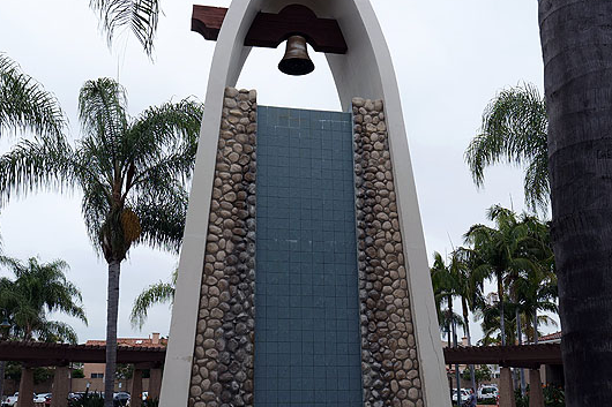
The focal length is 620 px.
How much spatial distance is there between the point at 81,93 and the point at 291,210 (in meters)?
14.5

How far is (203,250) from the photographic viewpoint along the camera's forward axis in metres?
10.8

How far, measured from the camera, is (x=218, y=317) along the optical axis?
1060cm

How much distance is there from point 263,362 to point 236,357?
1.65 ft

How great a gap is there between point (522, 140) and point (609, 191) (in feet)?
70.6

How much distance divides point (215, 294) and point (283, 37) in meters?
6.09

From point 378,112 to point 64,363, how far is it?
17652 mm

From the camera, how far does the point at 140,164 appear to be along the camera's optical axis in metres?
23.0

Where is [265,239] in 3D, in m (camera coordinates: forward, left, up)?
(11.44, 0.75, -0.68)

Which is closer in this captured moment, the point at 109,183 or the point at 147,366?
the point at 109,183

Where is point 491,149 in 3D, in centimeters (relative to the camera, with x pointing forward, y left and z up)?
(2332, -699, 201)

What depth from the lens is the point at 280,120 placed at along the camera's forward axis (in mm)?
12414

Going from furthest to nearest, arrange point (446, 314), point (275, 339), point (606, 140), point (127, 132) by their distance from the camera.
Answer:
point (446, 314) → point (127, 132) → point (275, 339) → point (606, 140)

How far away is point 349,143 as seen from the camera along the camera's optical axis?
12.4m

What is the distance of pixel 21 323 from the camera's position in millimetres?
47968

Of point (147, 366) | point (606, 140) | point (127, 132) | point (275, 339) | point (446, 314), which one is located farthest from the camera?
point (446, 314)

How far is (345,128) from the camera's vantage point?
12.6 meters

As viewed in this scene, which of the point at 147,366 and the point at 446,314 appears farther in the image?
the point at 446,314

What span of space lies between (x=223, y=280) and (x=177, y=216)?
1414 cm

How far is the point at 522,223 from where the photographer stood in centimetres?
3458

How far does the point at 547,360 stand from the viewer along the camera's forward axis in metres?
23.3

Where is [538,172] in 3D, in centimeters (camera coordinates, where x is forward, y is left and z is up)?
(2245, -849, 111)

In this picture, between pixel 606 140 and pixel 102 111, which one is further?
pixel 102 111
